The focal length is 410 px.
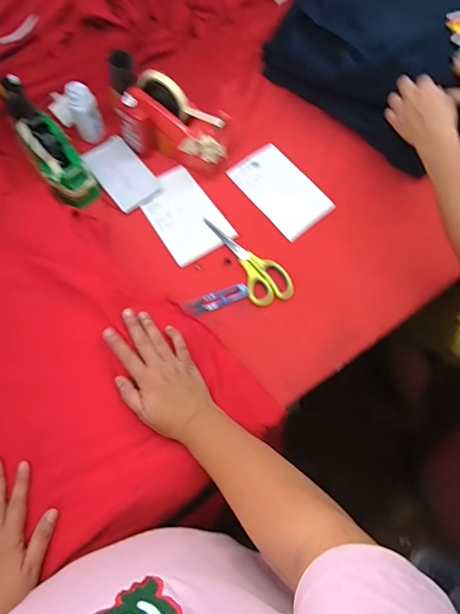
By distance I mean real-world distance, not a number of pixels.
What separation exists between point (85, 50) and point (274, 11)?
17.18 inches

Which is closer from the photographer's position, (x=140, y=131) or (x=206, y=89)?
(x=140, y=131)

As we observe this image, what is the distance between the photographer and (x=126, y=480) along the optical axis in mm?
522

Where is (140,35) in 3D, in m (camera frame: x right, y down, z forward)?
(-0.161, -0.488, 0.733)

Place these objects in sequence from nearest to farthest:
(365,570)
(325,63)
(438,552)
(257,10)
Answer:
(365,570) → (325,63) → (257,10) → (438,552)

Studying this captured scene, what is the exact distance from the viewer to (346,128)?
2.548 ft

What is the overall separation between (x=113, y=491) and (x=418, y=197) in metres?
0.652

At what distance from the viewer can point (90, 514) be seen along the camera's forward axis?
0.511m

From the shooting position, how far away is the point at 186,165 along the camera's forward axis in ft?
2.355

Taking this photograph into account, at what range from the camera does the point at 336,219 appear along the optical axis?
0.704 metres

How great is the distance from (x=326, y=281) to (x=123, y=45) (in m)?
0.549

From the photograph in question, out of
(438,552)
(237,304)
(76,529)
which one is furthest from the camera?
(438,552)

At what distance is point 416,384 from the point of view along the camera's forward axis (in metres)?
1.229

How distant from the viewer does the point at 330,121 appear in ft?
2.586

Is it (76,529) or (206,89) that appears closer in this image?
(76,529)

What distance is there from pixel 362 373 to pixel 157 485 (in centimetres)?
88.7

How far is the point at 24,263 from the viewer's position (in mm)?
597

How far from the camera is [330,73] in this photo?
2.437 ft

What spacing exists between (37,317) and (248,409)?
32.7cm

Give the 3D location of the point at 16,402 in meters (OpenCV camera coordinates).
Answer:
(-0.291, 0.130, 0.562)

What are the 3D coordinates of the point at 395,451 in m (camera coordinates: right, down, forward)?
(0.505, 0.442, 1.278)

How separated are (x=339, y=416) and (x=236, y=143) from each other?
0.894m

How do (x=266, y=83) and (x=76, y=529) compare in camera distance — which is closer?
(x=76, y=529)
